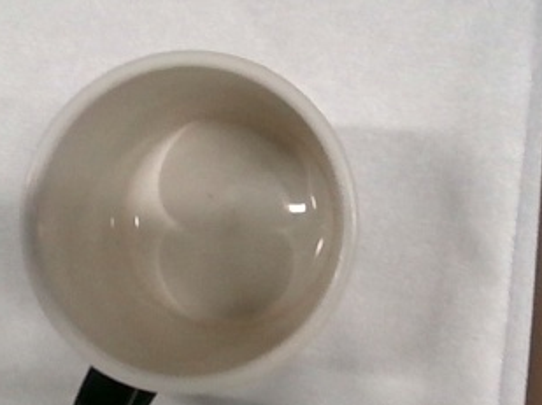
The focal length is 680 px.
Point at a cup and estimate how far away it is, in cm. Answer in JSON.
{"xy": [190, 206], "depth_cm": 27.4}
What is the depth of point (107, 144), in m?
0.242
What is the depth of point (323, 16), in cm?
27.3
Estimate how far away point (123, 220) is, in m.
0.270
